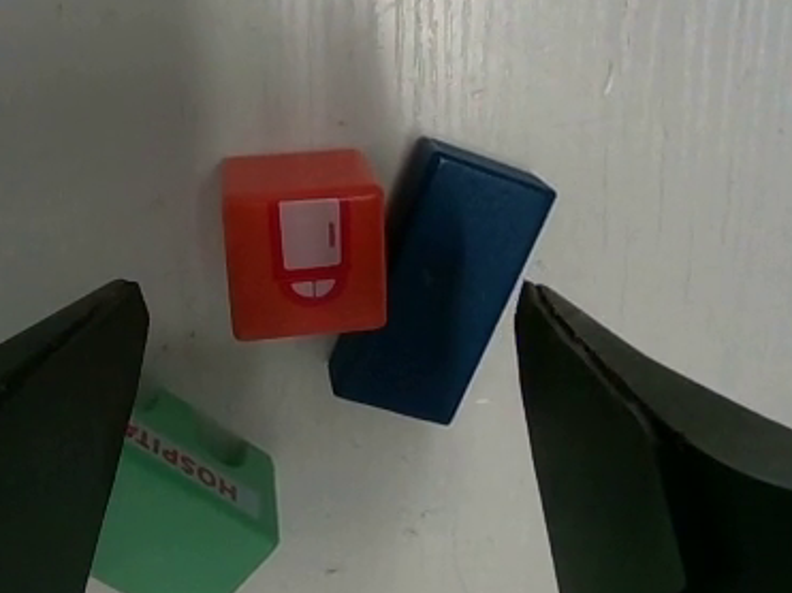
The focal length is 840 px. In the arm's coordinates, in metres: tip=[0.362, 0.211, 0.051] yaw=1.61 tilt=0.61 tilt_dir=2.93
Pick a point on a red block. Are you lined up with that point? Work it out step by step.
Red block: at (302, 244)
Going straight down, the gripper lands at: (321, 283)
Gap right in the image ≈ -0.003 m
Gap up in the image ≈ 0.008 m
Image right, in the arm's axes = (cos(yaw), sin(yaw)) = (cos(1.61), sin(1.61)) = (-0.039, 0.999)
Image up, in the arm's axes = (-sin(yaw), cos(yaw)) = (-0.999, -0.039)
Move = gap right × image right + gap up × image up = -0.003 × (-0.039, 0.999) + 0.008 × (-0.999, -0.039) = (-0.008, -0.003) m
New position = tip + move = (0.362, 0.211) + (-0.008, -0.003) = (0.354, 0.208) m
Distance to move = √((-0.008)² + (-0.003)²) = 0.009 m
Lined up (within 0.02 m)? 0.009 < 0.02, so yes
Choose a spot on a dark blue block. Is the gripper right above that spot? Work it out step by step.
Dark blue block: at (442, 280)
Going straight down, the gripper lands at: (321, 283)
Gap right in the image ≈ 0.029 m
Gap up in the image ≈ -0.007 m
Image right, in the arm's axes = (cos(yaw), sin(yaw)) = (cos(1.61), sin(1.61)) = (-0.039, 0.999)
Image up, in the arm's axes = (-sin(yaw), cos(yaw)) = (-0.999, -0.039)
Move = gap right × image right + gap up × image up = 0.029 × (-0.039, 0.999) + (-0.007) × (-0.999, -0.039) = (0.006, 0.029) m
New position = tip + move = (0.362, 0.211) + (0.006, 0.029) = (0.368, 0.240) m
Distance to move = √(0.006² + 0.029²) = 0.030 m
Lined up (within 0.02 m)? 0.030 ≥ 0.02, so no
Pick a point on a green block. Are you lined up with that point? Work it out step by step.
Green block: at (188, 513)
Going straight down, the gripper lands at: (321, 283)
Gap right in the image ≈ -0.027 m
Gap up in the image ≈ -0.050 m
Image right, in the arm's axes = (cos(yaw), sin(yaw)) = (cos(1.61), sin(1.61)) = (-0.039, 0.999)
Image up, in the arm's axes = (-sin(yaw), cos(yaw)) = (-0.999, -0.039)
Move = gap right × image right + gap up × image up = -0.027 × (-0.039, 0.999) + (-0.050) × (-0.999, -0.039) = (0.051, -0.025) m
New position = tip + move = (0.362, 0.211) + (0.051, -0.025) = (0.413, 0.186) m
Distance to move = √(0.051² + (-0.025)²) = 0.057 m
Lined up (within 0.02 m)? 0.057 ≥ 0.02, so no
